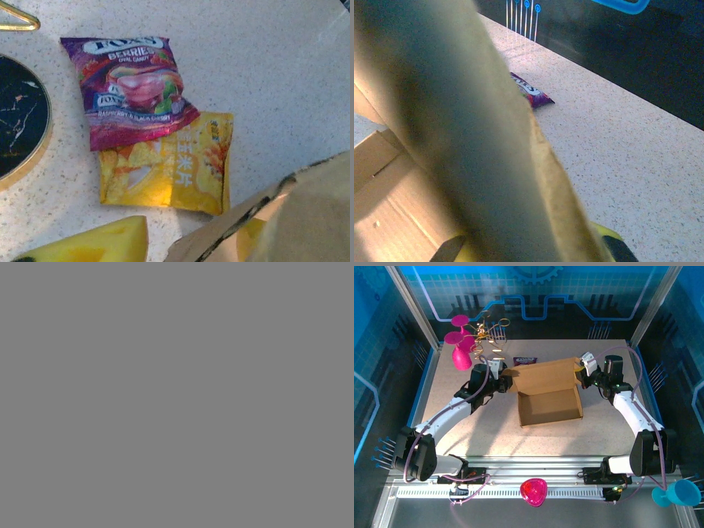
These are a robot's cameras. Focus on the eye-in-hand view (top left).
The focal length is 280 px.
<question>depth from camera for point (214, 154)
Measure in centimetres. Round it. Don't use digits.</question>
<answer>thirty centimetres</answer>
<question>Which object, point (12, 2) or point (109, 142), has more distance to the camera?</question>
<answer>point (12, 2)</answer>
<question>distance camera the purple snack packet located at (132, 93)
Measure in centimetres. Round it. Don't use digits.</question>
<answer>thirty centimetres</answer>
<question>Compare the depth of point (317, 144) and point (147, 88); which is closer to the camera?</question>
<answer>point (147, 88)</answer>
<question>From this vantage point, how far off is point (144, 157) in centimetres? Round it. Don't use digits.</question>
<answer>twenty-eight centimetres</answer>
